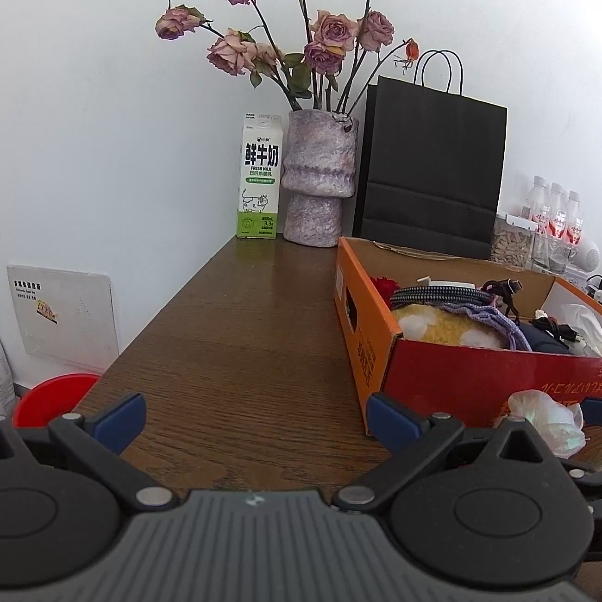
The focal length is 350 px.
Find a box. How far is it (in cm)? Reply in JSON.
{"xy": [263, 130], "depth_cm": 55.2}
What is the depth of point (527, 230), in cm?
50.2
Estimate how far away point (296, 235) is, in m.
0.613
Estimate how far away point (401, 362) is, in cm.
16.7
